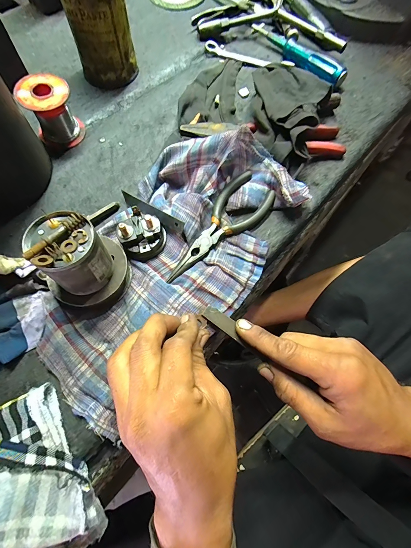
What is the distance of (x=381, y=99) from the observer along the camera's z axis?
0.381m

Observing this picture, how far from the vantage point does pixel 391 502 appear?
0.284 meters

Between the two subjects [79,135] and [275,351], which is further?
[79,135]

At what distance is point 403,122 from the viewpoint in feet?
3.652

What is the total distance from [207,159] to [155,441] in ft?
0.822

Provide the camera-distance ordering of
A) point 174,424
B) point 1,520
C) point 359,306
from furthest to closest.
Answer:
point 359,306 → point 1,520 → point 174,424

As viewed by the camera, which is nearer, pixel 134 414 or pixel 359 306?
pixel 134 414

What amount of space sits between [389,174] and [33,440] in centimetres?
184.0

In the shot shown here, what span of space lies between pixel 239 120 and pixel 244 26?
0.214 metres

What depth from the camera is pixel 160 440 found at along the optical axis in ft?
0.505

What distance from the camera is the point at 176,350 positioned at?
7.27 inches

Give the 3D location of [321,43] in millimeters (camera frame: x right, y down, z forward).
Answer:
(182, -362, 407)

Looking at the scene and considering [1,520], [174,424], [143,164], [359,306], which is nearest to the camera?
[174,424]

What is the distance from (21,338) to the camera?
0.235m

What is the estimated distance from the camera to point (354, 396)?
0.187m

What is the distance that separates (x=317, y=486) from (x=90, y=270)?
374mm

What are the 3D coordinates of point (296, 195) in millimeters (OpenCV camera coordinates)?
(95, -82, 269)

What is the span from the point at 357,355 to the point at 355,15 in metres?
0.524

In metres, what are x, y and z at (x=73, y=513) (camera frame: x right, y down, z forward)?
(-0.093, 0.169, 0.183)

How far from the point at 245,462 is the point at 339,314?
314mm

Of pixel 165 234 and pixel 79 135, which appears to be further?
pixel 79 135

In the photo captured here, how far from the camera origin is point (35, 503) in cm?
18.3

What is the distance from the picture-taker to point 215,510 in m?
0.171
